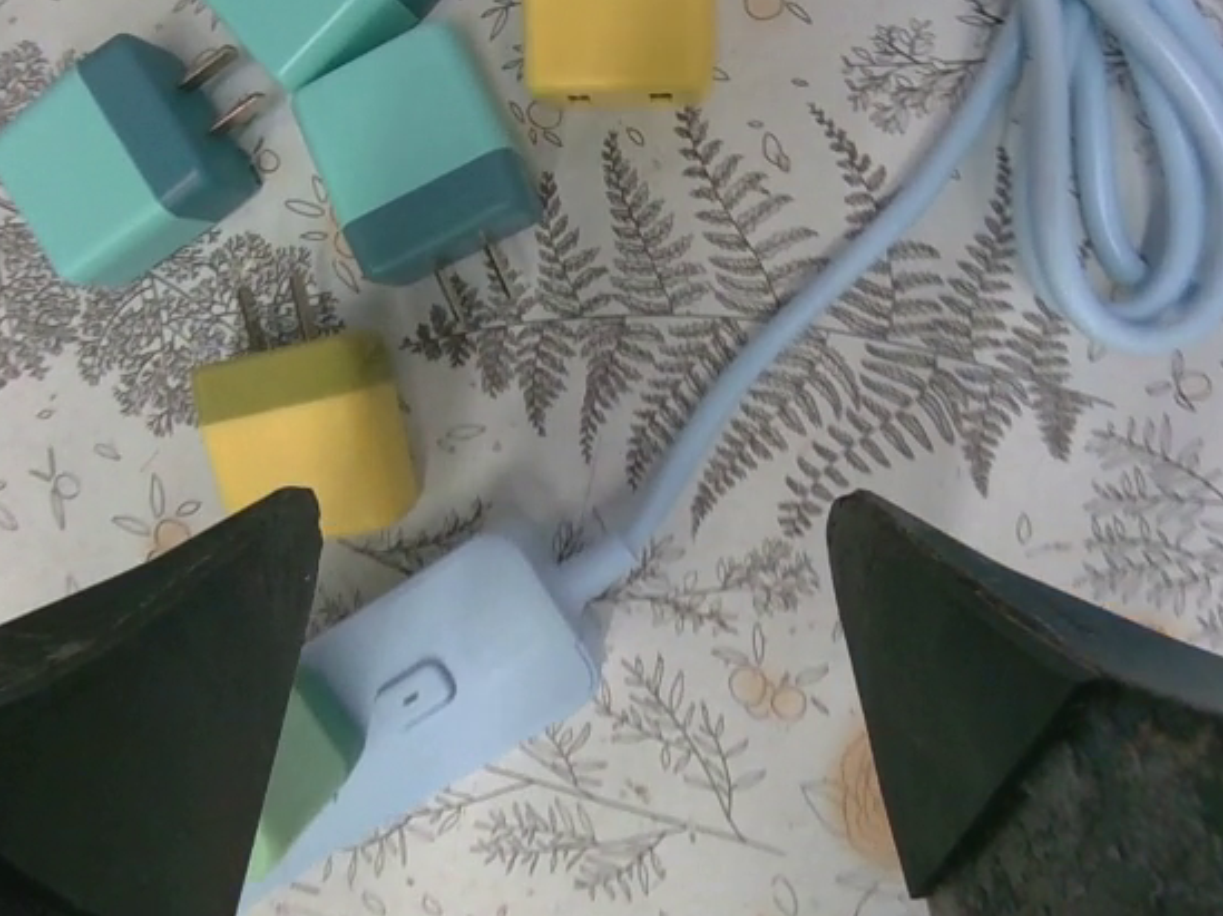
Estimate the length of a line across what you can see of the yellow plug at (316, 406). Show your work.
Actual size: about 4.4 cm
Edges: (201, 433), (397, 389)
Apparent size = sqrt((397 - 201)^2 + (433 - 389)^2) = 201 px
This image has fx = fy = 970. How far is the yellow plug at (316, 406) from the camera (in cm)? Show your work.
Distance = focal length * actual size / apparent size = 970 * 4.4 / 201 = 21.2 cm
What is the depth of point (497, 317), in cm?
23.3
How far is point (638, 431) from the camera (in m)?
0.231
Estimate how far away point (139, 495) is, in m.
0.248
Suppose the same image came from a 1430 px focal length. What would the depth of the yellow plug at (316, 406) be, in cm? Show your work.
Distance = focal length * actual size / apparent size = 1430 * 4.4 / 201 = 31.3 cm
